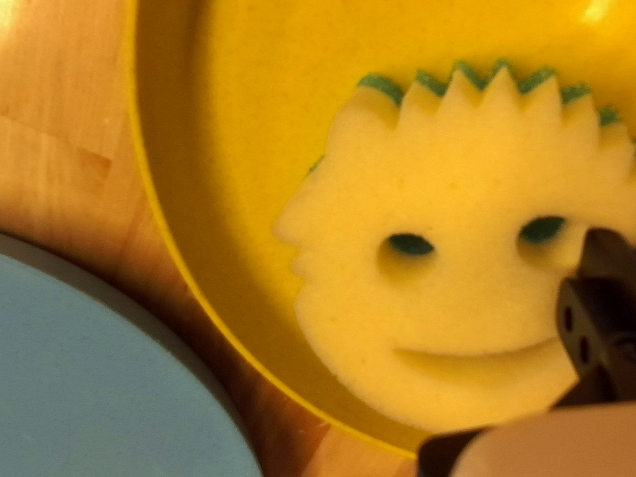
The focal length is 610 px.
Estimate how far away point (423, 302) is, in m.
0.162
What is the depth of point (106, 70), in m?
0.172
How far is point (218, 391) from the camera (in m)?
0.212
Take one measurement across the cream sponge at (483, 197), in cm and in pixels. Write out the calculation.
True size ≈ 10.1 cm
Endpoints: (363, 401), (556, 76)
Size in pixels = √((556 − 363)² + (401 − 76)²) = 378 px
